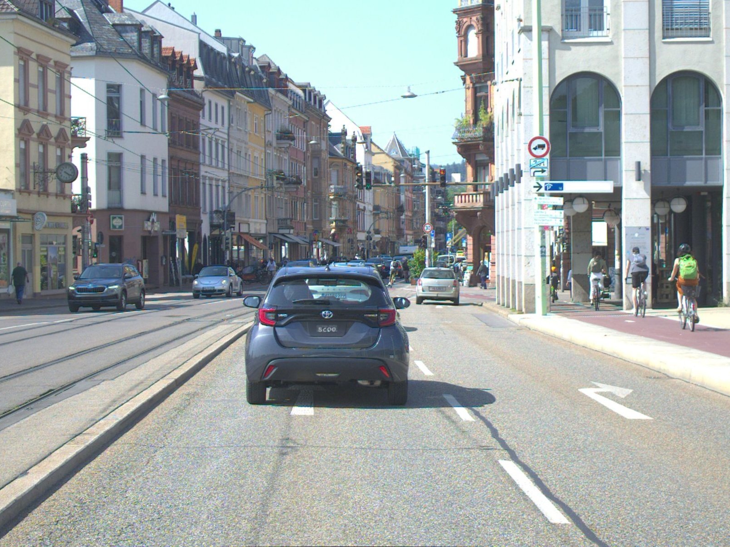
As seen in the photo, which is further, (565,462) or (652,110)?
(652,110)

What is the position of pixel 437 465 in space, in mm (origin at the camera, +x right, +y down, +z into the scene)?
(557, 1464, 12028)

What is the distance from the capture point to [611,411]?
1642 centimetres

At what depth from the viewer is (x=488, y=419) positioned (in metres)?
15.4

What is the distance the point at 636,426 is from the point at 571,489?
4.37 m

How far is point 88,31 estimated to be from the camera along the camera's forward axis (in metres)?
73.9

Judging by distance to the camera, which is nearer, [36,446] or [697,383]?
[36,446]

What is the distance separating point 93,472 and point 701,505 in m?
4.29

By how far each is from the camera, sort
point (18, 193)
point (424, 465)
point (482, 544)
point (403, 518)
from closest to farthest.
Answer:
point (482, 544)
point (403, 518)
point (424, 465)
point (18, 193)

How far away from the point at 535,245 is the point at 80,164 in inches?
1087

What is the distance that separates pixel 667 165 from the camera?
146ft

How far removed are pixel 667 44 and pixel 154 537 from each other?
124ft

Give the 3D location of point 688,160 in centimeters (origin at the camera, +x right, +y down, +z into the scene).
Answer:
(920, -321, 4454)

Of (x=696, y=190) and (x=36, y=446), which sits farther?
(x=696, y=190)

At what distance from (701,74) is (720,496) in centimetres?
3543

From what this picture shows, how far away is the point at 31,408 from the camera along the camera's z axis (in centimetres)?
1580

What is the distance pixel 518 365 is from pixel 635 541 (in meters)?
14.2

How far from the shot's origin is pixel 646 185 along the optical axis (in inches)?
1746

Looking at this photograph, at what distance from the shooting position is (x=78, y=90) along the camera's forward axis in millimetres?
72829

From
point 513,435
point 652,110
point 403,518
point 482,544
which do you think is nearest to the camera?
point 482,544

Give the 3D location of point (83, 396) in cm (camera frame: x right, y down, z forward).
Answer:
(-304, 132, 1685)

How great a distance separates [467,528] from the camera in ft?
30.3

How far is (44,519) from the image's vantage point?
919 centimetres
